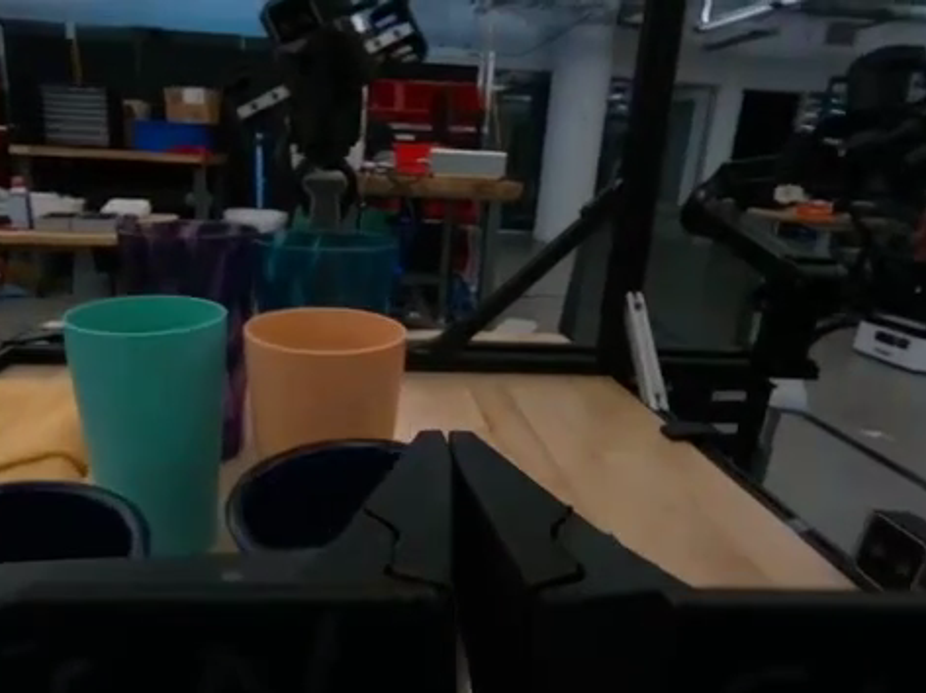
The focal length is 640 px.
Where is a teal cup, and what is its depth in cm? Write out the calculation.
Position in the image: (143, 341)
Edge pixels: (83, 425), (220, 425)
Apparent span = 220 − 83 = 137 px
Actual span ≈ 6.3 cm
Distance = focal length × actual span ÷ apparent span = 640 × 6.3 ÷ 137 = 29.4 cm
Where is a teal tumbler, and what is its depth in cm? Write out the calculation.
Position in the image: (329, 271)
Edge pixels: (259, 269), (396, 273)
Apparent span = √((396 − 259)² + (273 − 269)²) = 137 px
Actual span ≈ 8.4 cm
Distance = focal length × actual span ÷ apparent span = 640 × 8.4 ÷ 137 = 39.2 cm
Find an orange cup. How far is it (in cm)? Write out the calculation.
Position in the image: (325, 361)
Edge pixels: (250, 384), (402, 372)
Apparent span = √((402 − 250)² + (384 − 372)²) = 152 px
Actual span ≈ 7.1 cm
Distance = focal length × actual span ÷ apparent span = 640 × 7.1 ÷ 152 = 29.9 cm
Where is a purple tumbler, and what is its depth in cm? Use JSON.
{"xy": [190, 257], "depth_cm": 38.0}
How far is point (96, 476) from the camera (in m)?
0.31
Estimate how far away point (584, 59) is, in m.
5.12
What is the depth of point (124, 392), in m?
0.29
